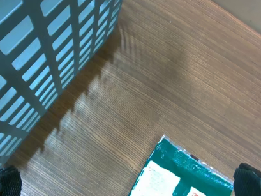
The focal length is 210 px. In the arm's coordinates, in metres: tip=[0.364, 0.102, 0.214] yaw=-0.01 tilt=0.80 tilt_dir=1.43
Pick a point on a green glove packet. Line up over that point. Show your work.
Green glove packet: at (180, 186)
Where the gripper would land: (108, 174)
Error right in the image ≈ 0.105 m
Error up in the image ≈ -0.015 m
Image right, in the arm's axes = (cos(yaw), sin(yaw)) = (cos(-0.01), sin(-0.01)) = (1.000, -0.010)
Image up, in the arm's axes = (-sin(yaw), cos(yaw)) = (0.010, 1.000)
Move = error right × image right + error up × image up = 0.105 × (1.000, -0.010) + (-0.015) × (0.010, 1.000) = (0.105, -0.016) m
New position = tip + move = (0.364, 0.102) + (0.105, -0.016) = (0.469, 0.086) m
Length of the move = √(0.105² + (-0.016)²) = 0.106 m
Already lined up (within 0.02 m)? 0.106 ≥ 0.02, so no
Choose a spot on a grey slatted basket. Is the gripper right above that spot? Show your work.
Grey slatted basket: at (0, 64)
Where the gripper would land: (108, 174)
Error right in the image ≈ -0.078 m
Error up in the image ≈ 0.065 m
Image right, in the arm's axes = (cos(yaw), sin(yaw)) = (cos(-0.01), sin(-0.01)) = (1.000, -0.010)
Image up, in the arm's axes = (-sin(yaw), cos(yaw)) = (0.010, 1.000)
Move = error right × image right + error up × image up = -0.078 × (1.000, -0.010) + 0.065 × (0.010, 1.000) = (-0.077, 0.066) m
New position = tip + move = (0.364, 0.102) + (-0.077, 0.066) = (0.287, 0.168) m
Length of the move = √((-0.077)² + 0.066²) = 0.101 m
Lined up (within 0.02 m)? 0.101 ≥ 0.02, so no
